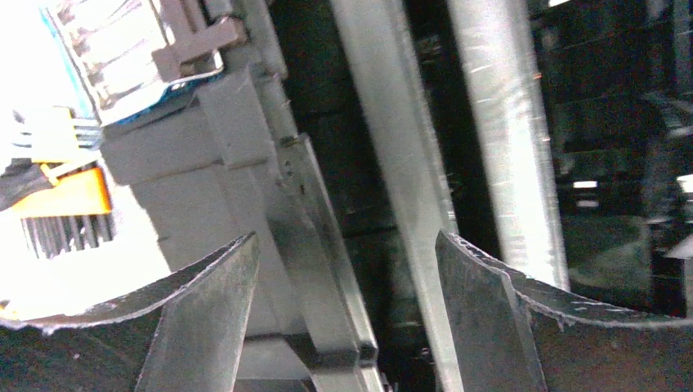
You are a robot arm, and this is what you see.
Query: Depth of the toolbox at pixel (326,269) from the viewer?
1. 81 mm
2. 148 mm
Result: 2
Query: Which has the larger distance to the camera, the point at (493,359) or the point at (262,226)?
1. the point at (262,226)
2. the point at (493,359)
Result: 1
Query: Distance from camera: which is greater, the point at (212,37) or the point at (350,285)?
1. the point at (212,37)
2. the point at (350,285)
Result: 2
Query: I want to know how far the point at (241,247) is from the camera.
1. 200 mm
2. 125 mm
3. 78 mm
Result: 2
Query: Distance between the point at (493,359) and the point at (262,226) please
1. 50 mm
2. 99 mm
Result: 2
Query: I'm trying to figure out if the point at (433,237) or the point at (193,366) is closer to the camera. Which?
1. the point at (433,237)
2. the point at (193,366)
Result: 2
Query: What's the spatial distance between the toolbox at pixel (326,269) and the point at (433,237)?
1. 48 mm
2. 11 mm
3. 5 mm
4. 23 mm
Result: 1
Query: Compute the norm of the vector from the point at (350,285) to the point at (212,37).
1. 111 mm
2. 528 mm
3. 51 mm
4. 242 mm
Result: 1
